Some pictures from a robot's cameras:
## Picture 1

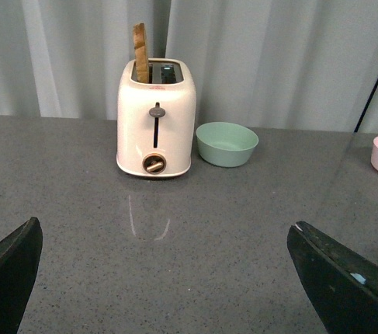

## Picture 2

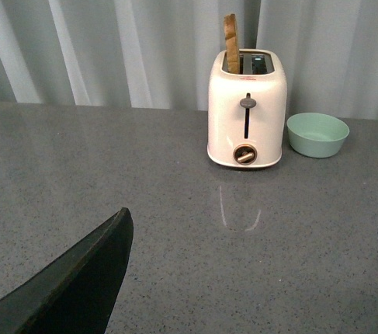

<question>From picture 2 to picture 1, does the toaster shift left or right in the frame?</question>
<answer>left</answer>
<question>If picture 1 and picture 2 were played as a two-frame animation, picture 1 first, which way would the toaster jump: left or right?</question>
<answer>right</answer>
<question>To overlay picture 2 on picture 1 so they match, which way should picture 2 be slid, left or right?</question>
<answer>left</answer>
